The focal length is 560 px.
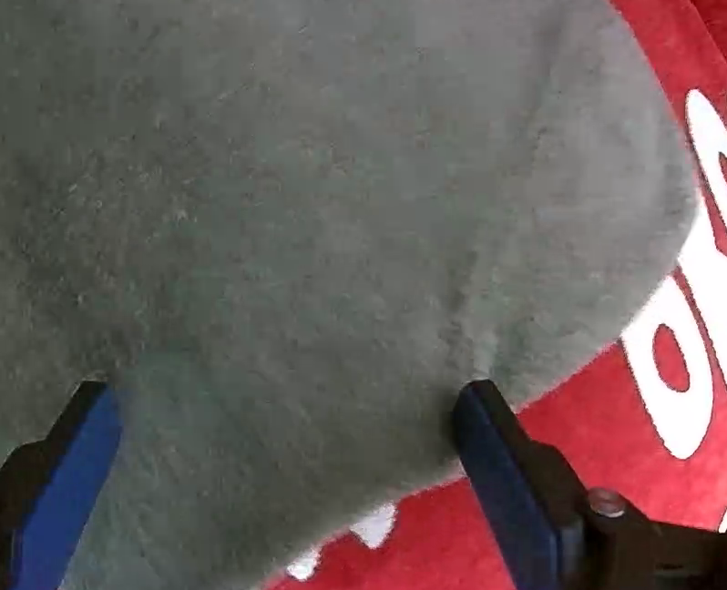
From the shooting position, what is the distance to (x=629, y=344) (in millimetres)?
229

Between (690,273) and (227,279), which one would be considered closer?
(227,279)

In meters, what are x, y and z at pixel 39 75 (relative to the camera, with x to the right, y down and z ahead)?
(-0.078, -0.053, 0.113)

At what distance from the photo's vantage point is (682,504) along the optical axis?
0.828 ft

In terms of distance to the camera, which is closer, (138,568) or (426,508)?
(138,568)

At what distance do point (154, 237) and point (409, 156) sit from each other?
66 mm

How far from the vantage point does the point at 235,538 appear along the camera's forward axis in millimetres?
118

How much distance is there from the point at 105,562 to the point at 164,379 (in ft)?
0.153

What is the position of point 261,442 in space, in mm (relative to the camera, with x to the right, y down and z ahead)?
(-22, 34, 122)

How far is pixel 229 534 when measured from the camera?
11.8 cm

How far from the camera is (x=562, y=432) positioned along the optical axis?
0.220 m

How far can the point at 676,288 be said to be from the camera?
0.802ft

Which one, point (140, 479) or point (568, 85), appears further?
point (568, 85)

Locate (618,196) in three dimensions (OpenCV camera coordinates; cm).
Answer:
(8.2, -3.0, 16.5)

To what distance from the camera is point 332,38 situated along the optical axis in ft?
0.449

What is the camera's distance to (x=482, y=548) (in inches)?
8.20

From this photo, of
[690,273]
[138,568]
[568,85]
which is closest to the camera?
[138,568]

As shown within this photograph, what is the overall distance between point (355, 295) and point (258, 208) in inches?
1.19

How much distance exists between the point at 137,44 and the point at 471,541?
20.7cm

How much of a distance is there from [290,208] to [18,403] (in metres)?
0.079

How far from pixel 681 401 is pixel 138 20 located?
0.280m

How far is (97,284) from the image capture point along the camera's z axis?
11.7 cm

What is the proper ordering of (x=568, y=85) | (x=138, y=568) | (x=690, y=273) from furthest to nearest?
(x=690, y=273), (x=568, y=85), (x=138, y=568)
